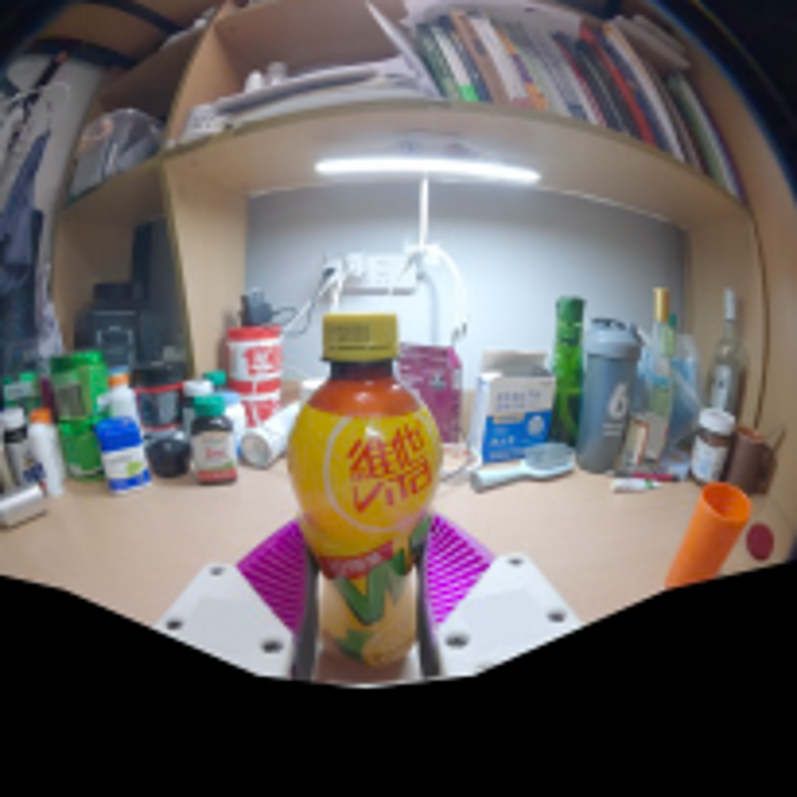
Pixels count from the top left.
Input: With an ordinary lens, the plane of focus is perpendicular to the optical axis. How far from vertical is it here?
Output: About 15°
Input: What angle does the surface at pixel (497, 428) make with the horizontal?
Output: About 90°
